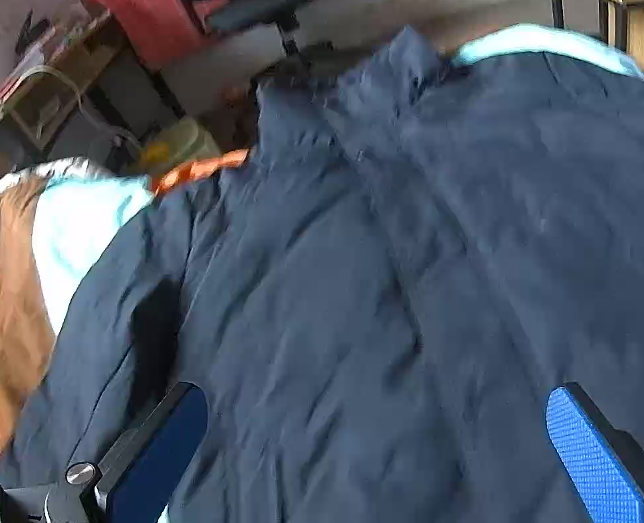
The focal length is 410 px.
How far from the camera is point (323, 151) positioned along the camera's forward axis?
0.361 metres

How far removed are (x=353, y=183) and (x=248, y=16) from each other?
968mm

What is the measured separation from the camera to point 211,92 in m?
1.685

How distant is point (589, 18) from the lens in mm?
1249

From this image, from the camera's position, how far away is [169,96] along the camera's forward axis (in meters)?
1.653

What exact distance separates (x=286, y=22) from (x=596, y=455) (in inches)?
55.41

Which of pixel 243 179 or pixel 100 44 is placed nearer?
pixel 243 179

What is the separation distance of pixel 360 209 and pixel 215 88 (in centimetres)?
163.7

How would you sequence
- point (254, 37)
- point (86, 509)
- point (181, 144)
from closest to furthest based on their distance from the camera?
point (86, 509), point (181, 144), point (254, 37)

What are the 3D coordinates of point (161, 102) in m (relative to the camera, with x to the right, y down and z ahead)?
(-0.747, -0.716, 1.650)

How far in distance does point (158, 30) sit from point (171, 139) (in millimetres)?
845

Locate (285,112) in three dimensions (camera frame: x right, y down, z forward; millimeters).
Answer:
(-39, -148, 388)

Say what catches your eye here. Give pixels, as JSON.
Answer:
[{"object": "large navy zip-up jacket", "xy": [410, 287]}, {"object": "cluttered desk", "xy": [38, 87]}]

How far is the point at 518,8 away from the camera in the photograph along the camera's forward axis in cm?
147.1

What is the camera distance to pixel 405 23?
1.591 m

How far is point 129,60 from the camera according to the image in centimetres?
145.5

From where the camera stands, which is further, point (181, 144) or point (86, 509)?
point (181, 144)

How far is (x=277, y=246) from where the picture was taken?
1.013ft
